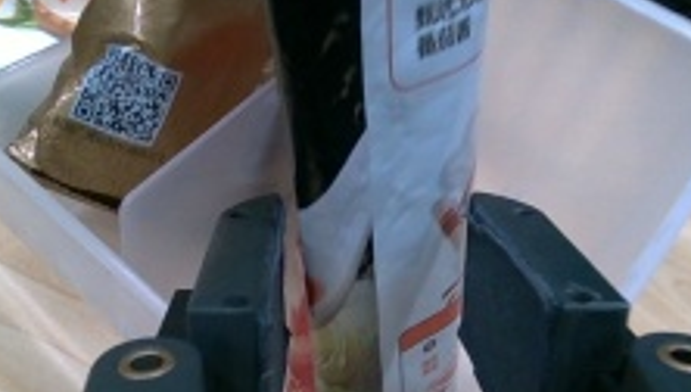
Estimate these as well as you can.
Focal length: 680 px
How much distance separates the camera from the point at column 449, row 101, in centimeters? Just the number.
8
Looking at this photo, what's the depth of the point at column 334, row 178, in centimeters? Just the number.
8
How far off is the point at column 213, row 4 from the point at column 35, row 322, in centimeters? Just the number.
10
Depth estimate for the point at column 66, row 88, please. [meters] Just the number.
0.17
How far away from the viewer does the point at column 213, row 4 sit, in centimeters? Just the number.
17
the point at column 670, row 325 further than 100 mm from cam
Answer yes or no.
yes
